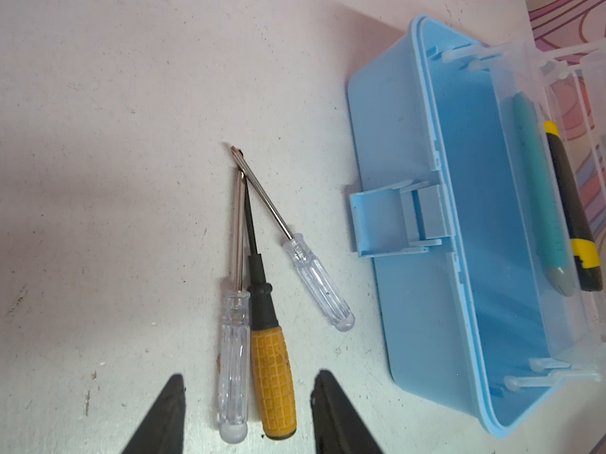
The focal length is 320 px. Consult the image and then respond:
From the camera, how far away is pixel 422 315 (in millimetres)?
247

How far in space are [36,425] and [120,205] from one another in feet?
0.327

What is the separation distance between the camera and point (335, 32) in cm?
29.3

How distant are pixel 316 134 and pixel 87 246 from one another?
18.2 cm

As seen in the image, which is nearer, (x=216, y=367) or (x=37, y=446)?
(x=37, y=446)

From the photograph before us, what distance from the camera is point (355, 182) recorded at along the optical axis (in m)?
0.282

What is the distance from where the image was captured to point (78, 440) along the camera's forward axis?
0.137 m

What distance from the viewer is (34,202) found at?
0.133 metres

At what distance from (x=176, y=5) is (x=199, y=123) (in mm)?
76

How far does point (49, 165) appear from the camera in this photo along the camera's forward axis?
0.139 m

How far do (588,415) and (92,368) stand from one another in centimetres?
63.6

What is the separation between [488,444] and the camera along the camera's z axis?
0.354 metres

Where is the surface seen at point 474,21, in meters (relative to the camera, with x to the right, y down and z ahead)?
(0.239, -0.274, 0.493)

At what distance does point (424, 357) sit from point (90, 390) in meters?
0.213

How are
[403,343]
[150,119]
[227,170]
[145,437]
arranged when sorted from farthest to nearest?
[403,343] → [227,170] → [150,119] → [145,437]

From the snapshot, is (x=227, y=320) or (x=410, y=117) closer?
(x=227, y=320)

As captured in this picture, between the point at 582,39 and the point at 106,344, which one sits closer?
the point at 106,344

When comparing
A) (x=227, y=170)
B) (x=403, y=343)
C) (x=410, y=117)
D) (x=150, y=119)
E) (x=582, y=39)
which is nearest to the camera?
(x=150, y=119)

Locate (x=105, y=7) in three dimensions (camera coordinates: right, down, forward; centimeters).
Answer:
(-11.4, -11.9, 16.4)

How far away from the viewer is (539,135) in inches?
11.67

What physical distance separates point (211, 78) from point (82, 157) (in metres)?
0.097

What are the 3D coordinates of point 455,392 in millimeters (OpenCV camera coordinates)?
(95, 99, 233)

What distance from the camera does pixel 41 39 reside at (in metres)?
0.142
